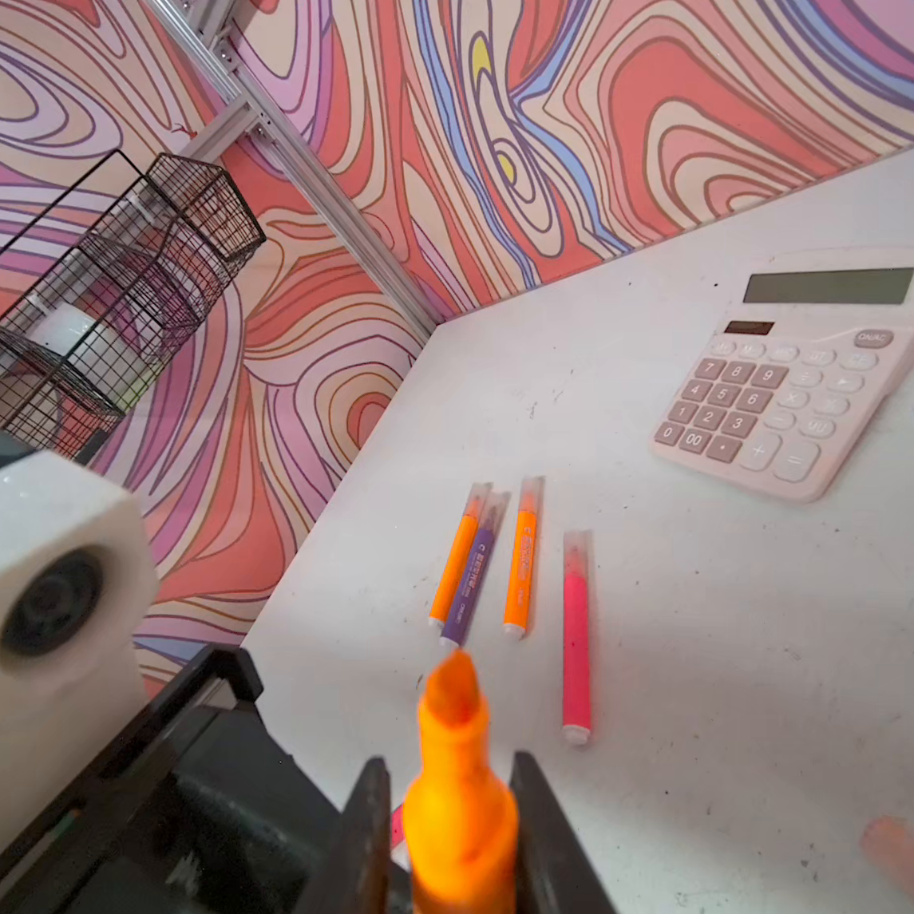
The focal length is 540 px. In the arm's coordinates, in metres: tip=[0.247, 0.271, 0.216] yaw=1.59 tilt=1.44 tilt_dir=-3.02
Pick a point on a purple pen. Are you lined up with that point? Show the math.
Purple pen: at (457, 623)
Going straight down, the gripper lands: below the picture
Error right in the picture ≈ -0.128 m
Error up in the picture ≈ 0.218 m
Picture right, in the arm's axes = (cos(yaw), sin(yaw)) = (cos(1.59), sin(1.59)) = (-0.019, 1.000)
Picture up, in the arm's axes = (-sin(yaw), cos(yaw)) = (-1.000, -0.019)
Move = error right × picture right + error up × picture up = -0.128 × (-0.019, 1.000) + 0.218 × (-1.000, -0.019) = (-0.216, -0.132) m
Target = tip + move = (0.247, 0.271) + (-0.216, -0.132) = (0.031, 0.139) m
Length of the move = √((-0.216)² + (-0.132)²) = 0.253 m
Lined up (within 0.02 m)? 0.253 ≥ 0.02, so no
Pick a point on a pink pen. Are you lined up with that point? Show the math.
Pink pen: at (579, 540)
Going straight down, the gripper lands: below the picture
Error right in the picture ≈ -0.019 m
Error up in the picture ≈ 0.230 m
Picture right, in the arm's axes = (cos(yaw), sin(yaw)) = (cos(1.59), sin(1.59)) = (-0.019, 1.000)
Picture up, in the arm's axes = (-sin(yaw), cos(yaw)) = (-1.000, -0.019)
Move = error right × picture right + error up × picture up = -0.019 × (-0.019, 1.000) + 0.230 × (-1.000, -0.019) = (-0.230, -0.023) m
Target = tip + move = (0.247, 0.271) + (-0.230, -0.023) = (0.017, 0.248) m
Length of the move = √((-0.230)² + (-0.023)²) = 0.231 m
Lined up (within 0.02 m)? 0.231 ≥ 0.02, so no
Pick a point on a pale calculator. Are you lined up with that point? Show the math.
Pale calculator: at (802, 361)
Going straight down, the gripper lands: below the picture
Error right in the picture ≈ 0.149 m
Error up in the picture ≈ 0.247 m
Picture right, in the arm's axes = (cos(yaw), sin(yaw)) = (cos(1.59), sin(1.59)) = (-0.019, 1.000)
Picture up, in the arm's axes = (-sin(yaw), cos(yaw)) = (-1.000, -0.019)
Move = error right × picture right + error up × picture up = 0.149 × (-0.019, 1.000) + 0.247 × (-1.000, -0.019) = (-0.250, 0.144) m
Target = tip + move = (0.247, 0.271) + (-0.250, 0.144) = (-0.003, 0.415) m
Length of the move = √((-0.250)² + 0.144²) = 0.289 m
Lined up (within 0.02 m)? 0.289 ≥ 0.02, so no
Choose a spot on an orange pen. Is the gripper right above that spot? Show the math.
Orange pen: at (483, 487)
Going straight down, the gripper lands: below the picture
Error right in the picture ≈ -0.090 m
Error up in the picture ≈ 0.346 m
Picture right, in the arm's axes = (cos(yaw), sin(yaw)) = (cos(1.59), sin(1.59)) = (-0.019, 1.000)
Picture up, in the arm's axes = (-sin(yaw), cos(yaw)) = (-1.000, -0.019)
Move = error right × picture right + error up × picture up = -0.090 × (-0.019, 1.000) + 0.346 × (-1.000, -0.019) = (-0.344, -0.097) m
Target = tip + move = (0.247, 0.271) + (-0.344, -0.097) = (-0.097, 0.174) m
Length of the move = √((-0.344)² + (-0.097)²) = 0.357 m
Lined up (within 0.02 m)? 0.357 ≥ 0.02, so no
